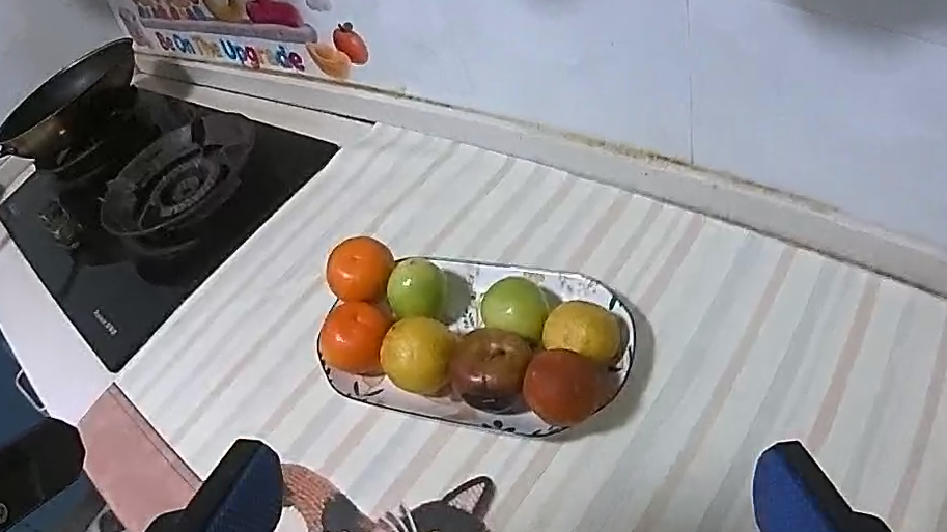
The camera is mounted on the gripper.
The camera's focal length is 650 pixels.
nearer to lens (the brown fruit at (568, 388) / the black stove): The brown fruit
width (the brown fruit at (568, 388)): 5.6 centimetres
spatial distance the patterned oval plate at (465, 280) to the black stove at (124, 224): 50.4 centimetres
